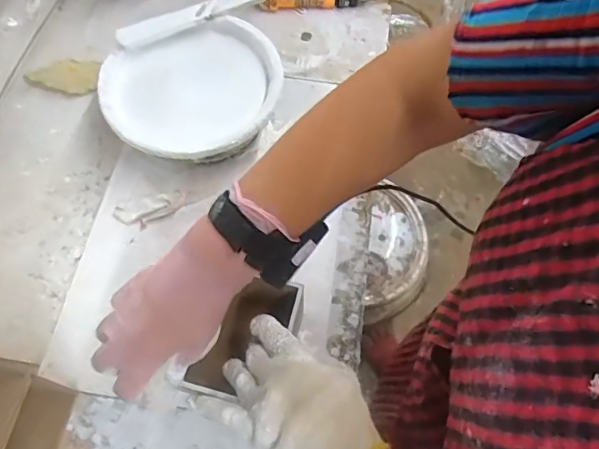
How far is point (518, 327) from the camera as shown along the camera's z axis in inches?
9.58

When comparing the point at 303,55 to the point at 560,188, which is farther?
the point at 303,55

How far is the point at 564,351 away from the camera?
0.23 metres

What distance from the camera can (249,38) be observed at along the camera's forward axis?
0.65 m

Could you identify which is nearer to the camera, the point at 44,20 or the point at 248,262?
the point at 248,262

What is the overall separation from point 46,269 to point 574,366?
1.850 feet

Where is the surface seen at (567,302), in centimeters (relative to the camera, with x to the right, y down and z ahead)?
(11.9, 3.4, 21.8)

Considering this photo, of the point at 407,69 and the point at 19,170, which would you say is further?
the point at 19,170

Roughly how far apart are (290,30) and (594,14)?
60.2 cm

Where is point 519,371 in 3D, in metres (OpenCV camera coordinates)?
(0.108, 0.072, 0.244)

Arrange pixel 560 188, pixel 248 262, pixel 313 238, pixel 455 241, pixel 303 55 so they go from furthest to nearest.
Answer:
pixel 455 241
pixel 303 55
pixel 313 238
pixel 248 262
pixel 560 188

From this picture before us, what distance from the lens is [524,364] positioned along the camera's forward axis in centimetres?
24.2

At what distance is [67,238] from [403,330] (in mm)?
881

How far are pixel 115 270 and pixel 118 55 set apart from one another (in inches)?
10.49

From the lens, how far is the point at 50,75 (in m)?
0.69

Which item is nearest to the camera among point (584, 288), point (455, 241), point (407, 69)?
point (584, 288)

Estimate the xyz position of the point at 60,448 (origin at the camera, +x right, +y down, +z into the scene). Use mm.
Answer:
(-237, 222, 511)

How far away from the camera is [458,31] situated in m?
0.27

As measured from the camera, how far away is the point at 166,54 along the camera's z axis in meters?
0.62

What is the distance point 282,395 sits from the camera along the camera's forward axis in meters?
0.38

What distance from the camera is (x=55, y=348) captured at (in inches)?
21.65

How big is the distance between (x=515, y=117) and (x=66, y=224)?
1.785 ft

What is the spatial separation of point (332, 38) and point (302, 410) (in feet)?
1.88
